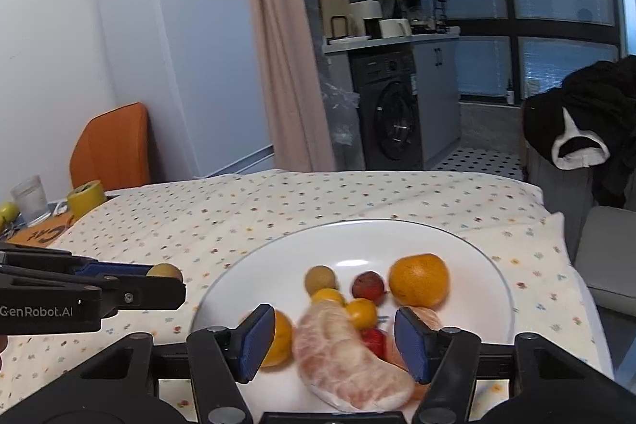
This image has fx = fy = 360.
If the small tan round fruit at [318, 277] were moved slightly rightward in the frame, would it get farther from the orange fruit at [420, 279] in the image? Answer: no
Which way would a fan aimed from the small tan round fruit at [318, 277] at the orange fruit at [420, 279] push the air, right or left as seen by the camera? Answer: right
